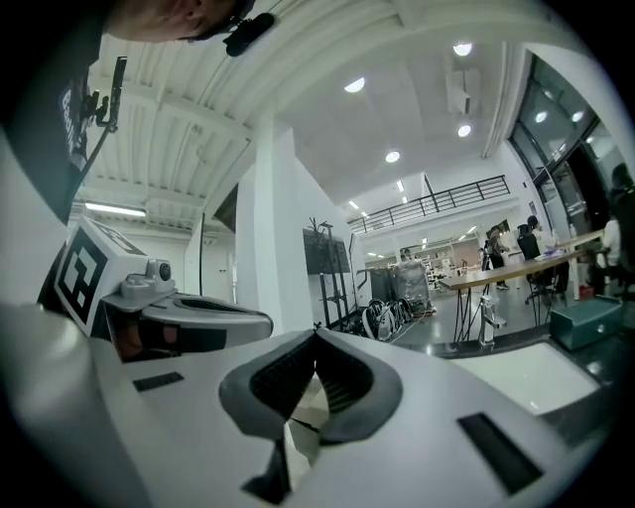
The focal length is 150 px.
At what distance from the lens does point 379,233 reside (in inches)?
235.74

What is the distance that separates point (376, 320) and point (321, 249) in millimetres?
1273

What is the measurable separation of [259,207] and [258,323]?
94.0cm

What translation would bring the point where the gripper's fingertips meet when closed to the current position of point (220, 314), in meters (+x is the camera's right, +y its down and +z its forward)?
(-0.072, -0.006, 0.001)

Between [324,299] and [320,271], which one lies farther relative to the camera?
[320,271]

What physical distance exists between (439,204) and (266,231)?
7.046 m

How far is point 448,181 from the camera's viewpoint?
4689mm

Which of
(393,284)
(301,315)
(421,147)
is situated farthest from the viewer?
(421,147)

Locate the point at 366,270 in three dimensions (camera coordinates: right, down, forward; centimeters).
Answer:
(108.8, 27.3, 315.6)

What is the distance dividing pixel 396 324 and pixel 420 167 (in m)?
6.805

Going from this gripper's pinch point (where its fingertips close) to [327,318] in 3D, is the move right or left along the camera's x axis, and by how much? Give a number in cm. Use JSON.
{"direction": "right", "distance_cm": 14.9}

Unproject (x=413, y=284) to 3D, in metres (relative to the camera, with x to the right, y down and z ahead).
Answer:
(1.789, 0.489, 2.476)

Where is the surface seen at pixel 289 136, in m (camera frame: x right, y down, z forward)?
(-0.239, -1.064, 1.092)

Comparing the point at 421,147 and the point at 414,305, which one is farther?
the point at 421,147

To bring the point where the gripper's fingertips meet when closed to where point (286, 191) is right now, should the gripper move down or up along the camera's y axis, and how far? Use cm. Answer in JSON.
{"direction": "up", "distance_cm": 48.7}

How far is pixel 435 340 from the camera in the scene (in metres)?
1.381

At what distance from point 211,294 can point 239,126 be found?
373.7 cm

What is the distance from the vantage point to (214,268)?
11.778 ft

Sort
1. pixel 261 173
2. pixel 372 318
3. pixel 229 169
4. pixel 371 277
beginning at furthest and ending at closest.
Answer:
pixel 371 277 > pixel 372 318 > pixel 229 169 > pixel 261 173

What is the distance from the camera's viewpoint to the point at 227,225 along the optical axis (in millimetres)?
2948

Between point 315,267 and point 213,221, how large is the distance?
8.186 feet

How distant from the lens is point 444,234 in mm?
5245

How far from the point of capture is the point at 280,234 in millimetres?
825

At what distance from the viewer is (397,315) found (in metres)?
2.009

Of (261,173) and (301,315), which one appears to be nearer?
(301,315)

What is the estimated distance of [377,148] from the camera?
181.22 inches

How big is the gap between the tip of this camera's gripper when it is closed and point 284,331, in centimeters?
70.3
